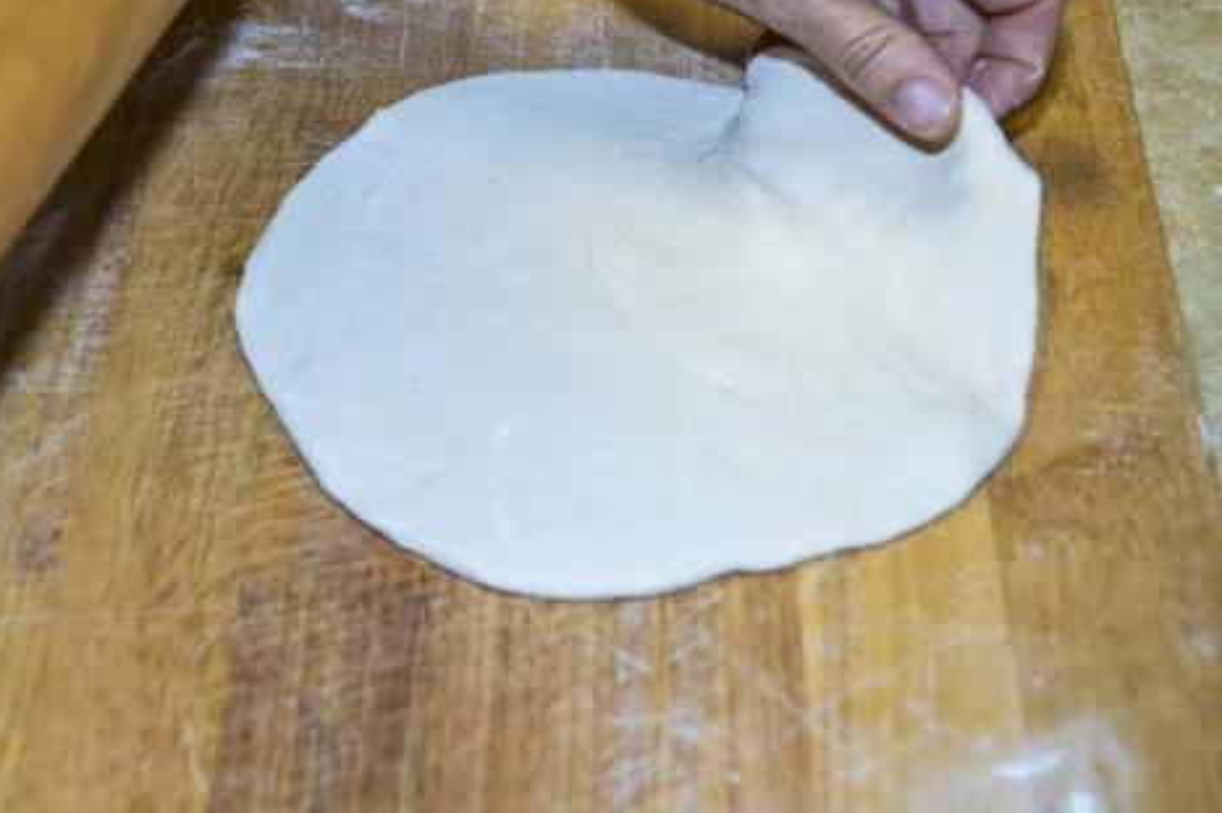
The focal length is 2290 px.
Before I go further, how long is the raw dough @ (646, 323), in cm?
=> 21 cm, roughly.
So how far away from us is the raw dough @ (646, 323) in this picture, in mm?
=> I'd estimate 624 mm.
